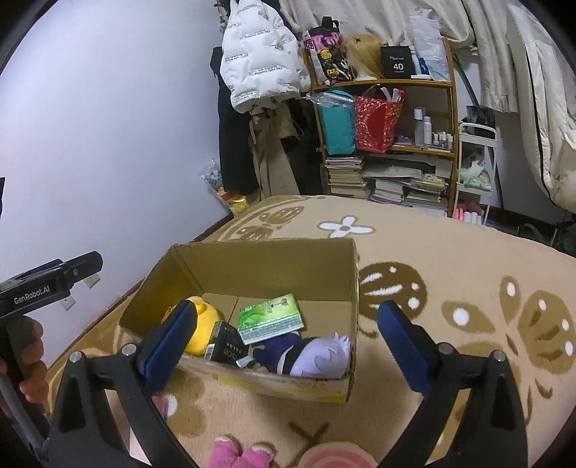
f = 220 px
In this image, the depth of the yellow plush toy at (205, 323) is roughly 25.0 cm.
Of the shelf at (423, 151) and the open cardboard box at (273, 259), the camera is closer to the open cardboard box.
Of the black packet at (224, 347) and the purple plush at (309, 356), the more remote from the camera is the black packet.
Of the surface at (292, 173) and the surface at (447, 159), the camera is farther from the surface at (292, 173).
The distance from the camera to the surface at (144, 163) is 93.0 cm.
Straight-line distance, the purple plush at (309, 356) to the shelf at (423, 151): 100.9 cm.
